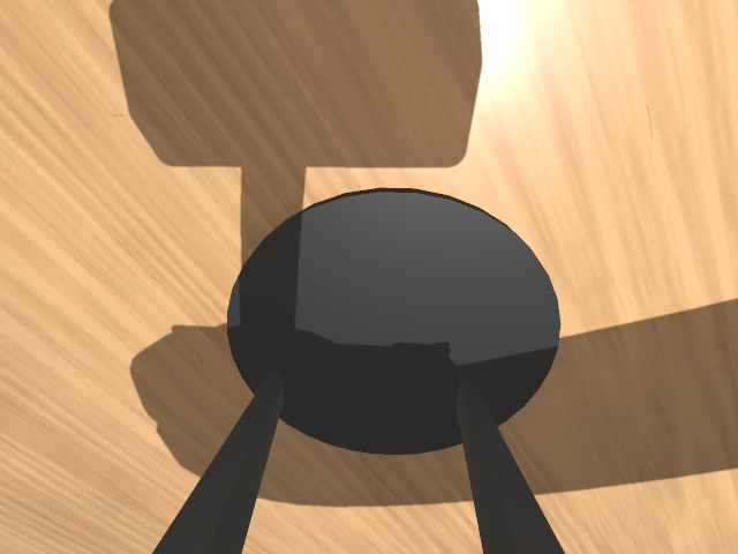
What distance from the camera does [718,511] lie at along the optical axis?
0.16 metres

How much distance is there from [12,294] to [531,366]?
0.555 feet

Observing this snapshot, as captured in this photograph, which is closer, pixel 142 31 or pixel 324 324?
pixel 142 31

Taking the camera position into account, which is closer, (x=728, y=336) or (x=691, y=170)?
(x=691, y=170)

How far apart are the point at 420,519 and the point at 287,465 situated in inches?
2.76

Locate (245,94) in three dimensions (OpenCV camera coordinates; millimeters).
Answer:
(-29, -43, 85)

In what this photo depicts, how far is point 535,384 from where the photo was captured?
4.73 inches

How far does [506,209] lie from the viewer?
9.6 centimetres

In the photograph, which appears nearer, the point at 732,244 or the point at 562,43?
the point at 562,43

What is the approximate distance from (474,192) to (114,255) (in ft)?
0.35

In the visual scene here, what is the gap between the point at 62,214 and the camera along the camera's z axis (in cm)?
10.2

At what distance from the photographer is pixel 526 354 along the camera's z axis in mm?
114

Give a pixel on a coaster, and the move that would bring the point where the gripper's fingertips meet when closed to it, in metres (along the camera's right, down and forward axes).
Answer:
[393, 319], offset (0.007, -0.017, 0.012)

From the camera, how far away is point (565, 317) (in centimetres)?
11.1

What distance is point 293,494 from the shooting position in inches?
6.51

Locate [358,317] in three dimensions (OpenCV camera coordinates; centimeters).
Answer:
(-0.3, 1.2, 11.0)

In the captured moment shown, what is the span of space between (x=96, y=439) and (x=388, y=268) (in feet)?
0.49

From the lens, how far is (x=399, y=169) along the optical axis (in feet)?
0.30
